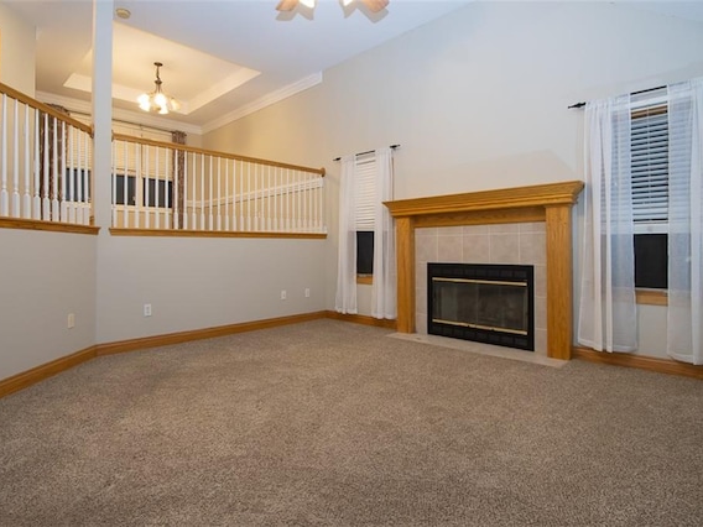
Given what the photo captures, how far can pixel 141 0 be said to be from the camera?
4140 mm

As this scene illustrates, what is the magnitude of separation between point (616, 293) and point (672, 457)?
64.7 inches

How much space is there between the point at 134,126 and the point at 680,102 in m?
8.45

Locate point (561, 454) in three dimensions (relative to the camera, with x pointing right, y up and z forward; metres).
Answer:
(0.97, -0.88, 1.75)

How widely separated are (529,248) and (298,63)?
408 centimetres

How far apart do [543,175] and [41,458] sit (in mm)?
4005

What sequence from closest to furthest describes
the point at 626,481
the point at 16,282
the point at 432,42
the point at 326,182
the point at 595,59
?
the point at 626,481, the point at 16,282, the point at 595,59, the point at 432,42, the point at 326,182

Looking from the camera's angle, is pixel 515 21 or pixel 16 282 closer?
pixel 16 282

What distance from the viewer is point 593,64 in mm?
3234

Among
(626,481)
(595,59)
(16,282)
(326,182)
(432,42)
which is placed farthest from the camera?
(326,182)

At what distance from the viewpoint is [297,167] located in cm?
537

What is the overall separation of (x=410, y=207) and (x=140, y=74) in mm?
5267

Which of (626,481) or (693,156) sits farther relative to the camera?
(693,156)

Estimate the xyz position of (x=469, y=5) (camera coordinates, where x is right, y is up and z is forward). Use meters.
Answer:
(1.25, 2.72, 4.03)

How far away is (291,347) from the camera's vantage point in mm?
3843

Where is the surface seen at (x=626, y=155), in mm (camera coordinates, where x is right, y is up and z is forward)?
(2197, 863, 3016)

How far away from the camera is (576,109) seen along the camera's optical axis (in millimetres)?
3320

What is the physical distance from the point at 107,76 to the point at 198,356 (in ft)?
8.99

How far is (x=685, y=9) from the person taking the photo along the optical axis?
2.73m

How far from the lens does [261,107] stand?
683 cm

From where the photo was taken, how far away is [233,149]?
7.60 meters

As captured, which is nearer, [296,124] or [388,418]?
[388,418]

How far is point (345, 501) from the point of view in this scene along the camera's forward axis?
144 centimetres
